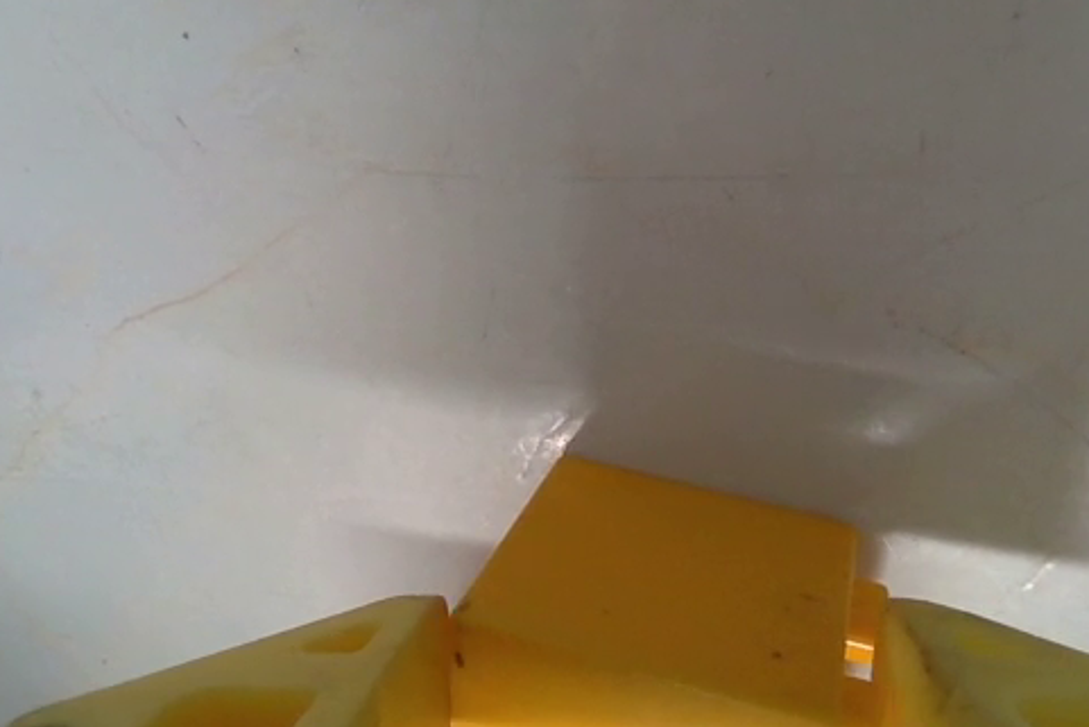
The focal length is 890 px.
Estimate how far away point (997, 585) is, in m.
0.106
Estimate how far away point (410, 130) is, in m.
0.104
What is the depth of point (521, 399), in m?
0.114
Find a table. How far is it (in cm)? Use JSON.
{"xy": [612, 53], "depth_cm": 9.4}
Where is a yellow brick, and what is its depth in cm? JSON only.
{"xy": [657, 605], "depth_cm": 9.3}
